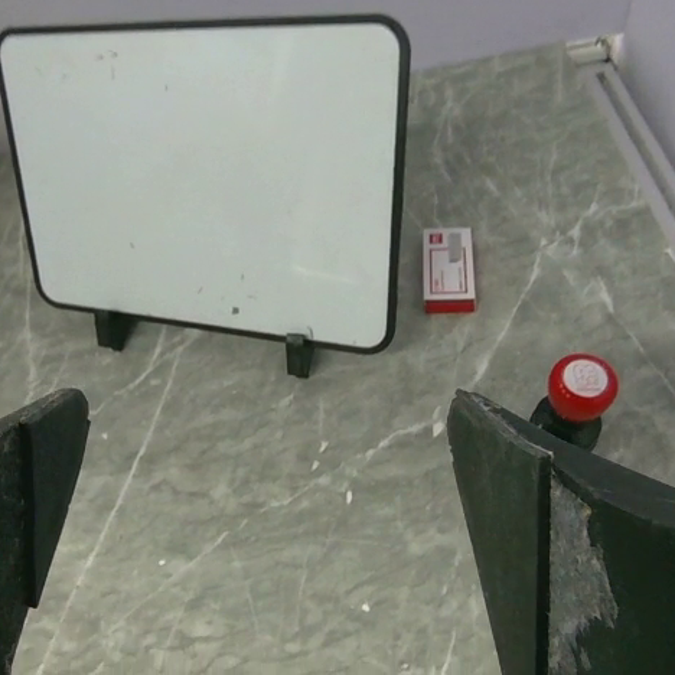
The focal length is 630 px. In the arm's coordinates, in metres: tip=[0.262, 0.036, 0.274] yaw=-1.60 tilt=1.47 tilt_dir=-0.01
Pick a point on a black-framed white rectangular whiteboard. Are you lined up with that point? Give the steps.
Black-framed white rectangular whiteboard: at (205, 133)
Where the gripper would land if lowered vertically: (364, 610)
Gap right in the image ≈ -0.075 m
Gap up in the image ≈ 0.267 m
Image right, in the arm's axes = (cos(yaw), sin(yaw)) = (cos(-1.60), sin(-1.60)) = (-0.029, -1.000)
Image up, in the arm's axes = (-sin(yaw), cos(yaw)) = (1.000, -0.029)
Move = gap right × image right + gap up × image up = -0.075 × (-0.029, -1.000) + 0.267 × (1.000, -0.029) = (0.269, 0.067) m
New position = tip + move = (0.262, 0.036) + (0.269, 0.067) = (0.531, 0.103) m
Distance to move = √(0.269² + 0.067²) = 0.277 m
Lined up (within 0.02 m)? 0.277 ≥ 0.02, so no
